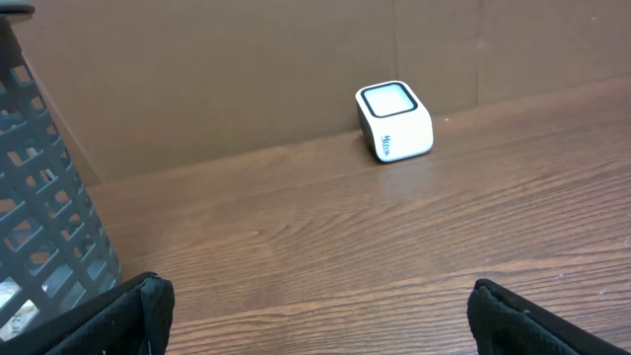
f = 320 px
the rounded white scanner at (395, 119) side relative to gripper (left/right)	Right.
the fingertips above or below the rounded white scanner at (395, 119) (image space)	Below.
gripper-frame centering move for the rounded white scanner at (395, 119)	Right by 4.6in and down by 2.3in.
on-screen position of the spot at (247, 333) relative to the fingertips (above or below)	Below.
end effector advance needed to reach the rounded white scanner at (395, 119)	15.3in.
